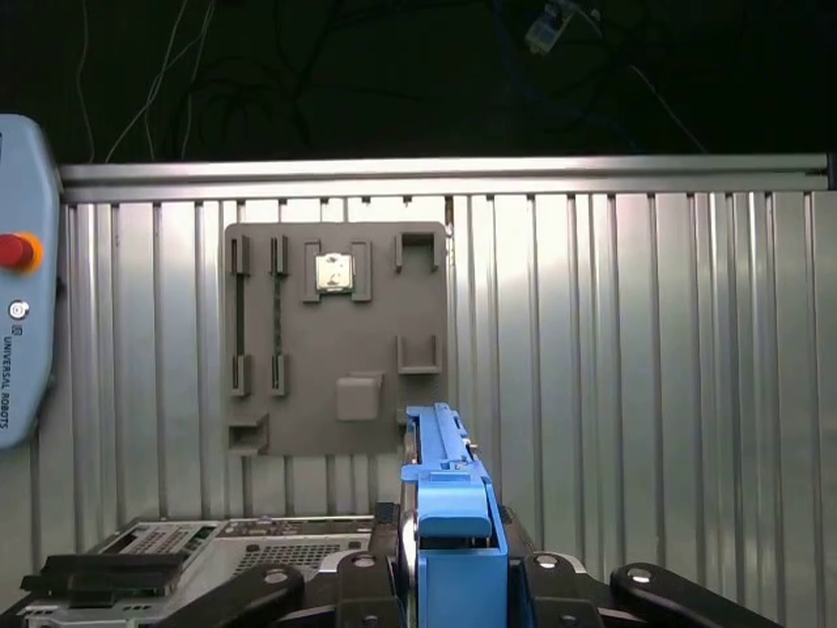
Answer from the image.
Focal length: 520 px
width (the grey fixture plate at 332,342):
20 cm.
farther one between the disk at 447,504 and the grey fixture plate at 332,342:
The grey fixture plate.
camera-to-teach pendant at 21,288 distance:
45 cm.
